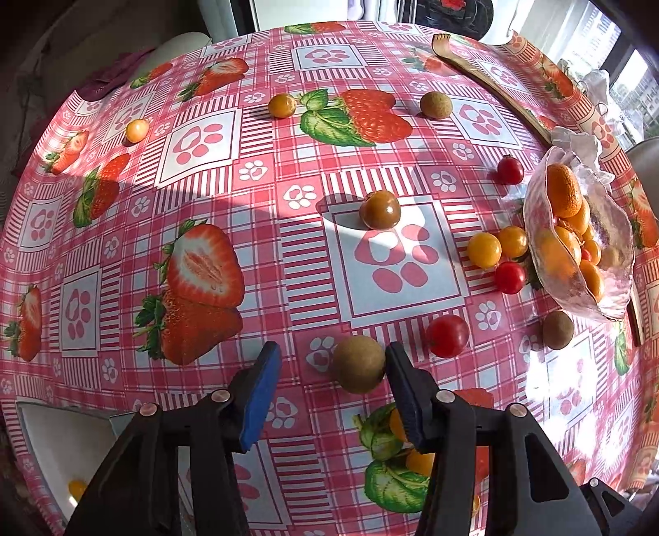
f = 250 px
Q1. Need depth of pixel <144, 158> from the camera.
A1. 16.6 cm

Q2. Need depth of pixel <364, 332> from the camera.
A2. 13.0 cm

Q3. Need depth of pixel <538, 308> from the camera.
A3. 13.2 cm

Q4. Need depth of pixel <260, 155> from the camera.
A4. 16.0 cm

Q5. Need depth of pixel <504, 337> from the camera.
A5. 12.8 cm

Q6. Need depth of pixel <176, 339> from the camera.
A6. 12.8 cm

